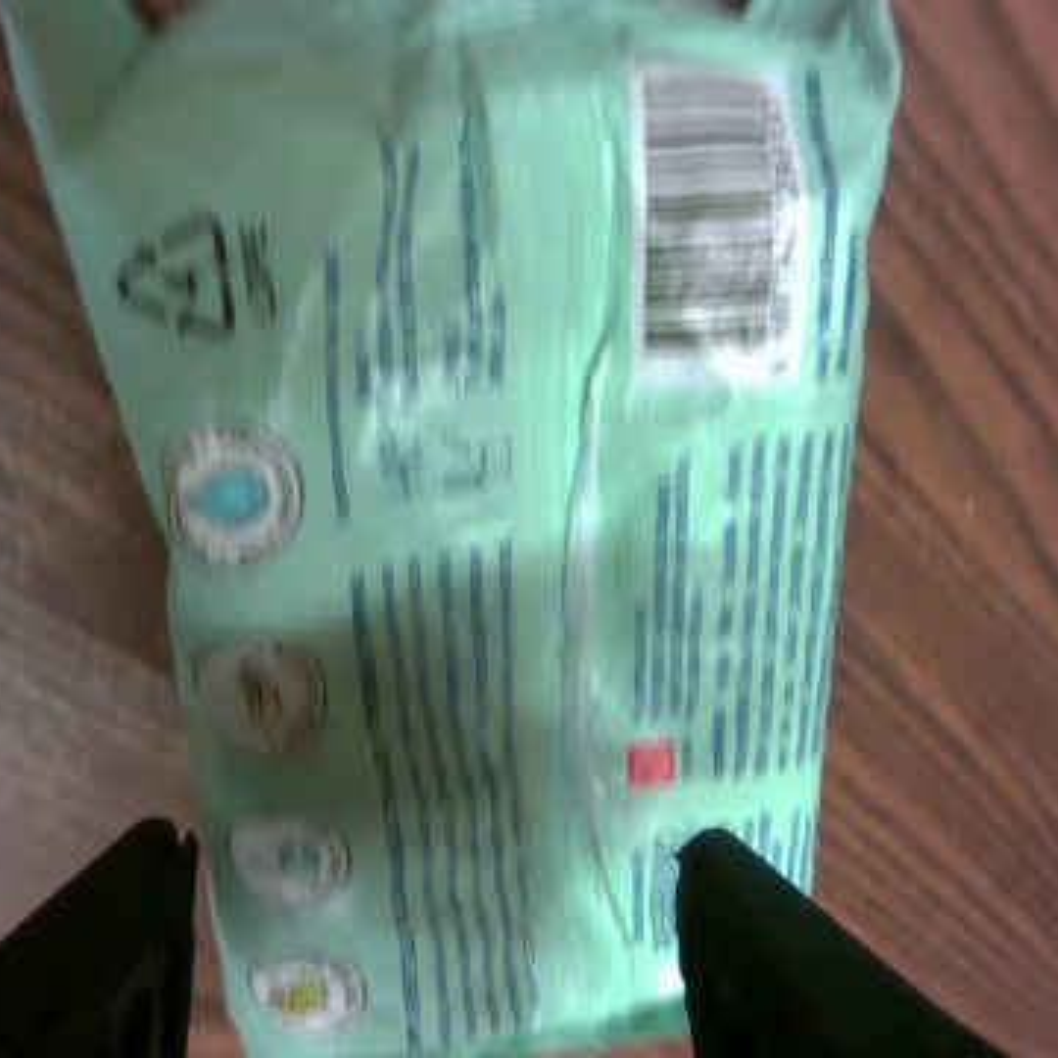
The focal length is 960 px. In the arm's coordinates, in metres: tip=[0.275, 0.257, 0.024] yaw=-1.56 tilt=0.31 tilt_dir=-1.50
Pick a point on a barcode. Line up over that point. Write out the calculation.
Barcode: at (721, 186)
Going straight down, the gripper lands at: (447, 845)
Offset right in the image ≈ 0.026 m
Offset up in the image ≈ 0.064 m
Image right, in the arm's axes = (cos(yaw), sin(yaw)) = (cos(-1.56), sin(-1.56)) = (0.011, -1.000)
Image up, in the arm's axes = (-sin(yaw), cos(yaw)) = (1.000, 0.011)
Move = offset right × image right + offset up × image up = 0.026 × (0.011, -1.000) + 0.064 × (1.000, 0.011) = (0.064, -0.025) m
Target = tip + move = (0.275, 0.257) + (0.064, -0.025) = (0.339, 0.232) m
Length of the move = √(0.064² + (-0.025)²) = 0.069 m
Lined up already (within 0.02 m)? 0.069 ≥ 0.02, so no
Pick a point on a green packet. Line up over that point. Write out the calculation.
Green packet: at (465, 224)
Going straight down, the gripper lands at: (447, 845)
Offset right in the image ≈ 0.004 m
Offset up in the image ≈ 0.061 m
Image right, in the arm's axes = (cos(yaw), sin(yaw)) = (cos(-1.56), sin(-1.56)) = (0.011, -1.000)
Image up, in the arm's axes = (-sin(yaw), cos(yaw)) = (1.000, 0.011)
Move = offset right × image right + offset up × image up = 0.004 × (0.011, -1.000) + 0.061 × (1.000, 0.011) = (0.061, -0.003) m
Target = tip + move = (0.275, 0.257) + (0.061, -0.003) = (0.336, 0.254) m
Length of the move = √(0.061² + (-0.003)²) = 0.061 m
Lined up already (within 0.02 m)? 0.061 ≥ 0.02, so no
